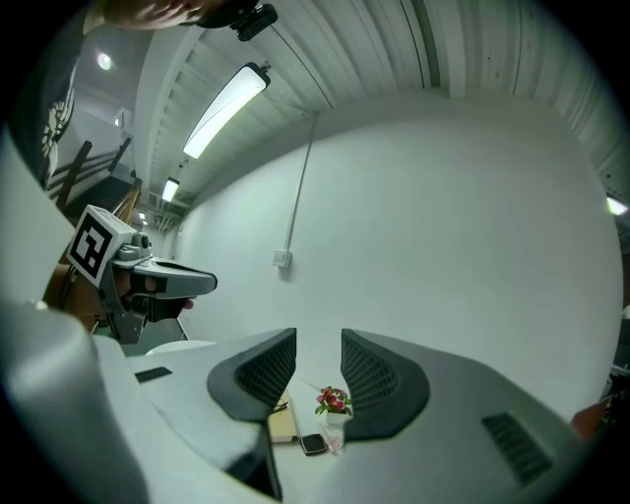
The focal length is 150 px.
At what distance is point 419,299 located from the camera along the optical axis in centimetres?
45.9

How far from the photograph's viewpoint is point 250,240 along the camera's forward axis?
1030 mm

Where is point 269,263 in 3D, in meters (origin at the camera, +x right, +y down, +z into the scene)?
(-0.288, 0.044, 0.876)

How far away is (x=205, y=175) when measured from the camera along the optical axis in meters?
2.034

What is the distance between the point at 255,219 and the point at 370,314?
0.987 meters

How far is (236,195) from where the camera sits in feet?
4.406

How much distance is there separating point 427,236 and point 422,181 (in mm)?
253

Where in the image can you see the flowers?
(334,402)

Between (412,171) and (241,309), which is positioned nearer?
(412,171)

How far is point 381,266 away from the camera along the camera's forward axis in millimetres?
555

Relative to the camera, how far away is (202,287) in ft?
0.535

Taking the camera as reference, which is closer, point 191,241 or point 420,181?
point 420,181

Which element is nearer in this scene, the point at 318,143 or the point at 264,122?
the point at 318,143

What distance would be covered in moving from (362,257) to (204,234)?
1.990 meters

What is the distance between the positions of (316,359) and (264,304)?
1.403 ft

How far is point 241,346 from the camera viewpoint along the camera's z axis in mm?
73

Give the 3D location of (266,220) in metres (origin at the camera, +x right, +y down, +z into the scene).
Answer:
(-0.348, -0.249, 0.981)

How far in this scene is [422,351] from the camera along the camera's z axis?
0.199 ft
